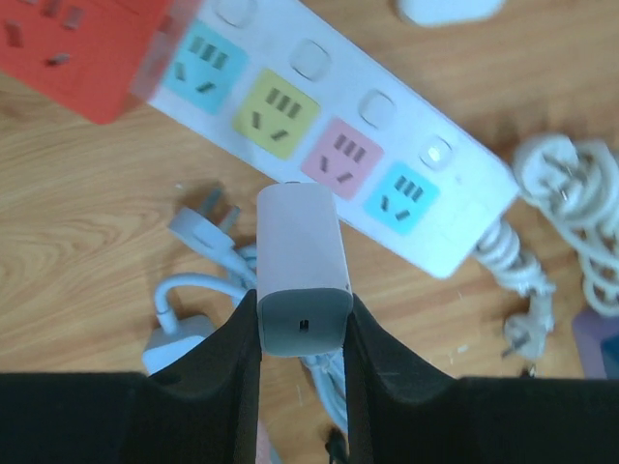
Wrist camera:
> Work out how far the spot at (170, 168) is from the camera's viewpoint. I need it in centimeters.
I'd estimate 24.2 centimeters.
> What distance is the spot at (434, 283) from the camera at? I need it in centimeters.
Looks like 29.9 centimeters.
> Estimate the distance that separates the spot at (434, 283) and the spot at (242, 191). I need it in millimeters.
About 151 millimeters apart.
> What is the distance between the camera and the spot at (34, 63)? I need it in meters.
About 0.133 meters from the camera.
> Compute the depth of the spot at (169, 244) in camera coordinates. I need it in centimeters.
26.1 centimeters or so.
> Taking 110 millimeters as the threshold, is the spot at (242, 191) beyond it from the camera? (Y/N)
Y
